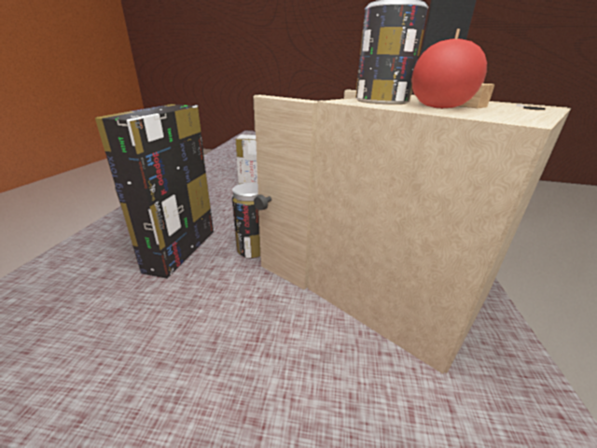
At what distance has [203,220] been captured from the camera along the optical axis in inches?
26.17

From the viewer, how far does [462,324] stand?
1.165 ft

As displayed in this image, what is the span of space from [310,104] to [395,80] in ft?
0.363

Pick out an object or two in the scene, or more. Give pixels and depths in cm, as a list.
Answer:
- box [159, 183]: 50.3 cm
- jar [246, 220]: 57.7 cm
- can [390, 50]: 34.5 cm

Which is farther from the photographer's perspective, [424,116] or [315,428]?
[315,428]

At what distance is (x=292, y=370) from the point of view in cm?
40.0

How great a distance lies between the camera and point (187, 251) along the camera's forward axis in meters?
0.618

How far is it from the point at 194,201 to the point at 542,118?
1.882 ft

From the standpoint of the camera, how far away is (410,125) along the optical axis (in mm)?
318

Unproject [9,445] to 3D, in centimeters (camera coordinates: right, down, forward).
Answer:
(-31.2, 23.9, 31.3)

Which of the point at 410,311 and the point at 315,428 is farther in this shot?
the point at 410,311

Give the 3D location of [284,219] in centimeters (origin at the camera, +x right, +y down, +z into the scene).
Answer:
(-2.3, -0.7, 50.2)

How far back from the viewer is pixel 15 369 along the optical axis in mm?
390

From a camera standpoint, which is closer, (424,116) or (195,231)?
(424,116)

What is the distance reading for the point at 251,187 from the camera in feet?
1.929

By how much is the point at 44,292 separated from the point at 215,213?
0.400m

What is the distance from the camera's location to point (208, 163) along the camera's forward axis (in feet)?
3.990

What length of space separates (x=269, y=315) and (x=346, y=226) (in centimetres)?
20.0
